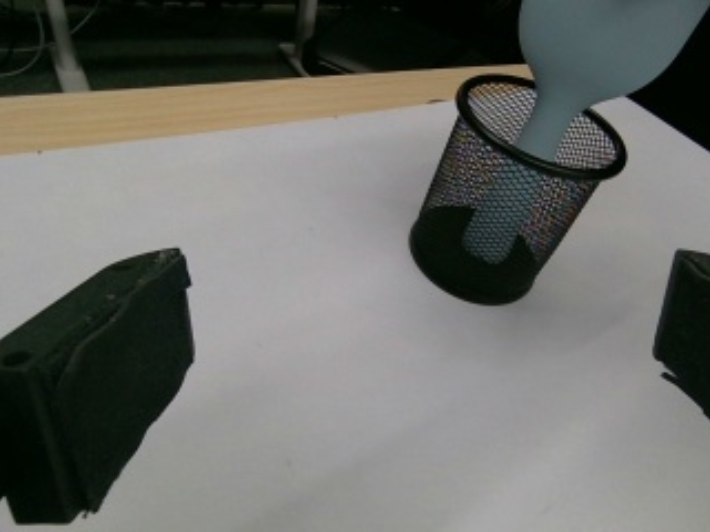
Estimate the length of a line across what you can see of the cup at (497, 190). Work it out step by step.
True size ~ 7.4 cm
Endpoints: (440, 162), (569, 226)
Size in the image = sqrt((569 - 440)**2 + (226 - 162)**2) = 144 px
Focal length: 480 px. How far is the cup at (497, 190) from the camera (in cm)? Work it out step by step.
Distance from the camera = focal length * true size / size in the image = 480 * 7.4 / 144 = 24.7 cm
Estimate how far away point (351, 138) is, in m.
0.368
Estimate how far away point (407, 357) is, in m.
0.243
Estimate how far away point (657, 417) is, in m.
0.256
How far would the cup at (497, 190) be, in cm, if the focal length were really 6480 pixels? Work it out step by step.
Distance from the camera = focal length * true size / size in the image = 6480 * 7.4 / 144 = 333.0 cm
